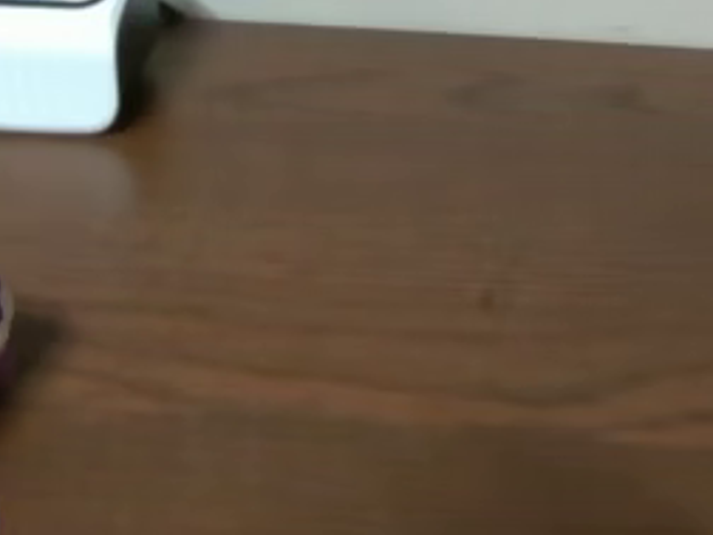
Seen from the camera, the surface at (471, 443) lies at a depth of 32.0 cm.
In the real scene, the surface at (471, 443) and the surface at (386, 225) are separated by 13.5 cm, point to point.
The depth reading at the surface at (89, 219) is 43.2 cm.
